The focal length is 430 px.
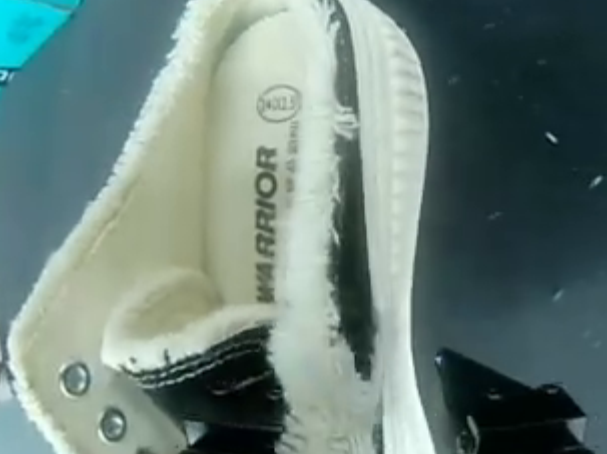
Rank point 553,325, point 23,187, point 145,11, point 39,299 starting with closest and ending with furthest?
point 39,299
point 553,325
point 145,11
point 23,187

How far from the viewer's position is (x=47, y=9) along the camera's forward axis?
0.234 meters

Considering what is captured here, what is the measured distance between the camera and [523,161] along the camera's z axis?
0.114 m

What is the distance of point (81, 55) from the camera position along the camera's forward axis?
246 mm

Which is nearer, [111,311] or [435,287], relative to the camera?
[111,311]

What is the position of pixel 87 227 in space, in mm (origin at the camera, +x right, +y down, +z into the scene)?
(-58, 1, 102)

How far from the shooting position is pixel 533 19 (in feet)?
0.349

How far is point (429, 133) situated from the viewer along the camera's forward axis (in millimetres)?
129

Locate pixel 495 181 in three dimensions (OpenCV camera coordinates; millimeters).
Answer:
(58, -14, 119)

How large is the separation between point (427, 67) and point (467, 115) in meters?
0.021

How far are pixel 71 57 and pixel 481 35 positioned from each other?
272mm

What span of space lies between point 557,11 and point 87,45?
273 millimetres

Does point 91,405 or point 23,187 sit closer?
point 91,405

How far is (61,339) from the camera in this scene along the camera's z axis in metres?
0.092

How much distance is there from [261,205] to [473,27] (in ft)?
0.291

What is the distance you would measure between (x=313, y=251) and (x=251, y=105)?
0.061 m

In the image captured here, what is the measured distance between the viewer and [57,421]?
0.087 metres

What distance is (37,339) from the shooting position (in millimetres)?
88

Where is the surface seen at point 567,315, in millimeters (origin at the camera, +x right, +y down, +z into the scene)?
(80, 29, 110)

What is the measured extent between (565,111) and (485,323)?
0.072 m

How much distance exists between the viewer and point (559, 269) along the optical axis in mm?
110

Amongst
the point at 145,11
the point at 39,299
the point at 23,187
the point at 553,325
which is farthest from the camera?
the point at 23,187

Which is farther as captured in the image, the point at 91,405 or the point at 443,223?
the point at 443,223
